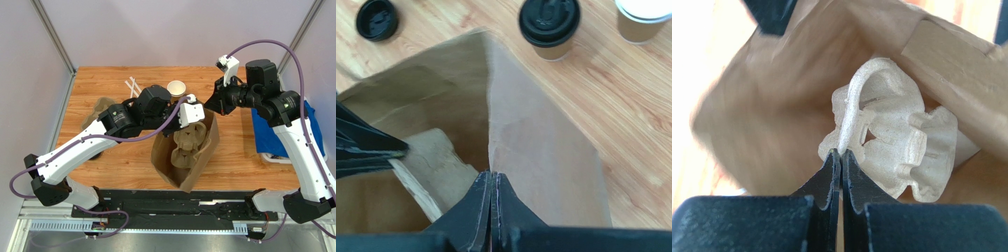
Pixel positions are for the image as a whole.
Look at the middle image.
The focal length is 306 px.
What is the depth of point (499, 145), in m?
0.155
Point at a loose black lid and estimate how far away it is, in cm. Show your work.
Location: (377, 17)
Edge pixels: (364, 38), (391, 2)
Size in the image = sqrt((391 - 364)^2 + (38 - 2)^2) = 45 px
True size ≈ 8.7 cm
Depth = focal length * true size / size in the image = 306 * 8.7 / 45 = 59.2 cm
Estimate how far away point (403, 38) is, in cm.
60.5
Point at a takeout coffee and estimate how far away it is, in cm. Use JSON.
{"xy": [550, 19], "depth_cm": 42.3}
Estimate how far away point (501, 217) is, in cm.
8.9
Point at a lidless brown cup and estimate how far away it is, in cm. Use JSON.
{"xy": [651, 1], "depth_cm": 38.8}
